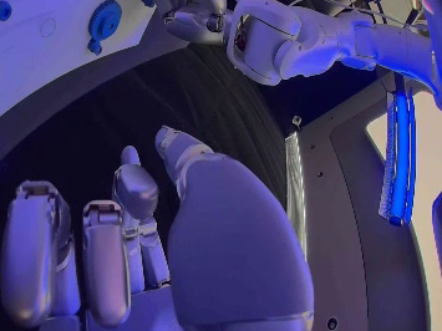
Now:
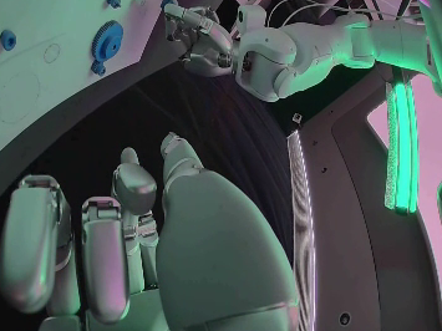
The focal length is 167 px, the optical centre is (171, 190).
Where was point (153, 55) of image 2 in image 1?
[153, 40]
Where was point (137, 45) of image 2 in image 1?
[136, 27]
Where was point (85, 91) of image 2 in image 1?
[81, 70]
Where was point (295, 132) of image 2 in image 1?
[294, 134]
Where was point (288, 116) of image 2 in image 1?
[287, 117]
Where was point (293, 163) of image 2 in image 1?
[290, 165]
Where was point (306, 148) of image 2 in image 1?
[304, 151]
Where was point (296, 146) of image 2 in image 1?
[294, 148]
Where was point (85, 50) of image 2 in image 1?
[82, 27]
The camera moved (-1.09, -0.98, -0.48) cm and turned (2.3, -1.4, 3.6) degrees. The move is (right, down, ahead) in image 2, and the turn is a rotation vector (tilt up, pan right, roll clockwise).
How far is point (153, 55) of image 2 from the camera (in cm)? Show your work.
In image 1: (153, 40)
Lens distortion: too large to triangulate
Depth by eye ≈ 44.4 cm
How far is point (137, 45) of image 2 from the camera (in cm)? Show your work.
In image 1: (136, 27)
Lens distortion: too large to triangulate
Depth by eye ≈ 32.1 cm
